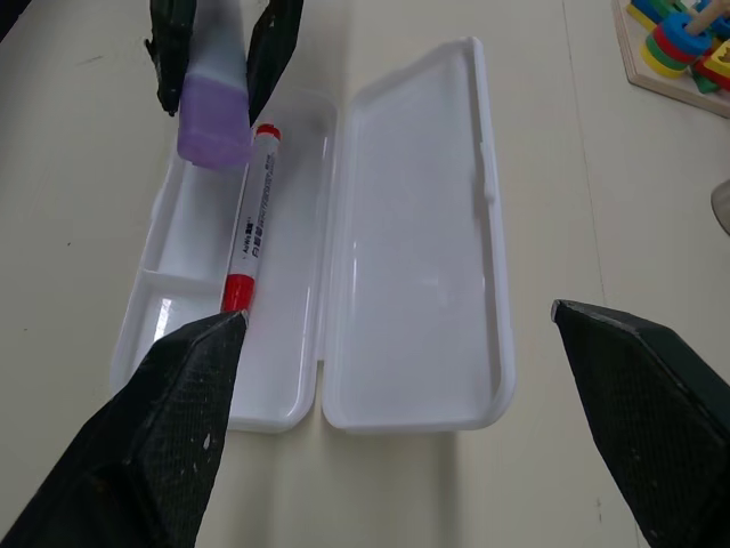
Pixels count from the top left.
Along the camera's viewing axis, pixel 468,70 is 22.3 centimeters out.
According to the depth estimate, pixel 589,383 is 8.7 centimeters from the camera.
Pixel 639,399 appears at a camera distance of 7.1 centimeters.
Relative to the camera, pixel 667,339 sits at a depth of 7.3 centimeters.
